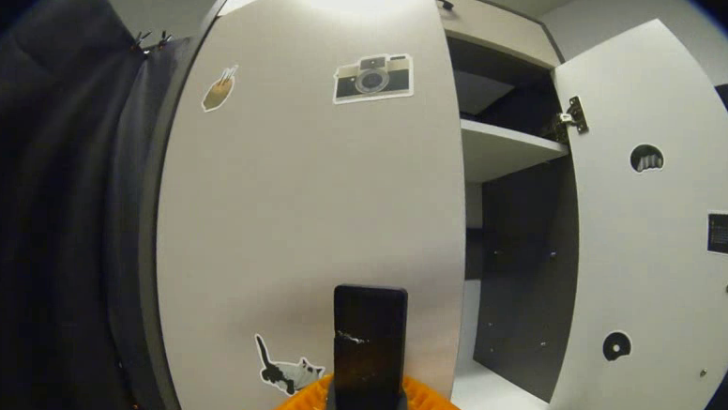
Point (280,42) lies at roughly 21 cm from the camera.
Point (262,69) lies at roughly 20 cm from the camera.
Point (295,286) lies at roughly 16 cm from the camera.
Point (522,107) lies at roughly 44 cm from the camera.
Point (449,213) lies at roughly 14 cm from the camera.
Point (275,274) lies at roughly 17 cm from the camera.
